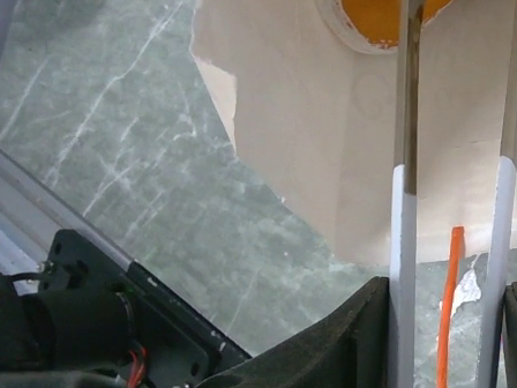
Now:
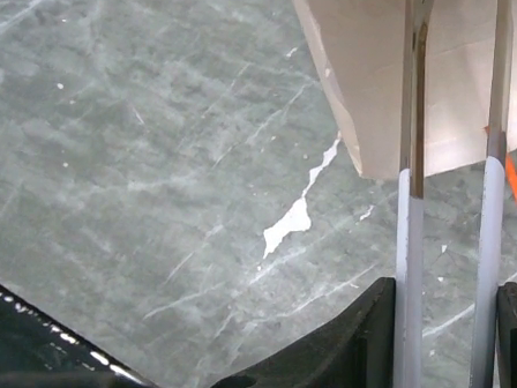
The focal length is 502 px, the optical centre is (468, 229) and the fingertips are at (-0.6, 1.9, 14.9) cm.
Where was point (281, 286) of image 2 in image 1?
[457, 356]
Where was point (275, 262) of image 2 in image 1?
[451, 332]
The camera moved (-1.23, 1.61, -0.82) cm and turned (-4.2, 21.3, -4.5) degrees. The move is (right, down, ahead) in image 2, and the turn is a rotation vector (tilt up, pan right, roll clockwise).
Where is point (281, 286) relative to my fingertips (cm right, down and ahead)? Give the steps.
Same point in image 1: (457, 356)
Lens distortion: small
With the camera's turn undone = (457, 356) rotated by (4.2, -21.3, 4.5) degrees = (252, 317)
Disparity in y = 317 - 286 = 31 px
Pixels from centre = 317 - 229 = 88 px
Depth = (focal length * move down - pixels from centre * move ahead) / disparity = (502 * 1.61 - 88 * (-0.82)) / 31 = (808.22 - (-72.16)) / 31 = 880.38 / 31 = 28.4 cm
Right of the camera = (x - centre x) * depth / focal length = (281 - 468) * 28.4 / 502 = -10.6 cm
Down from the camera = (y - centre y) * depth / focal length = (286 - 229) * 28.4 / 502 = 3.2 cm
From the fingertips = (right, down, depth) - fingertips = (-10.6, 3.2, 28.4) - (-0.6, 1.9, 14.9) = (-10.0, 1.3, 13.5) cm
Between the fingers? no
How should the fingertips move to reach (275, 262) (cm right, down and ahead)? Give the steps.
Same point in image 1: (451, 332)
Lens distortion: small
With the camera's turn undone = (451, 332) rotated by (4.2, -21.3, 4.5) degrees = (247, 292)
Disparity in y = 292 - 262 = 30 px
Pixels from centre = 292 - 229 = 63 px
Depth = (focal length * move down - pixels from centre * move ahead) / disparity = (502 * 1.61 - 63 * (-0.82)) / 30 = (808.22 - (-51.66)) / 30 = 859.88 / 30 = 28.7 cm
Right of the camera = (x - centre x) * depth / focal length = (275 - 468) * 28.7 / 502 = -11.0 cm
Down from the camera = (y - centre y) * depth / focal length = (262 - 229) * 28.7 / 502 = 1.9 cm
From the fingertips = (right, down, depth) - fingertips = (-11.0, 1.9, 28.7) - (-0.6, 1.9, 14.9) = (-10.4, 0.0, 13.8) cm
Between the fingers? no
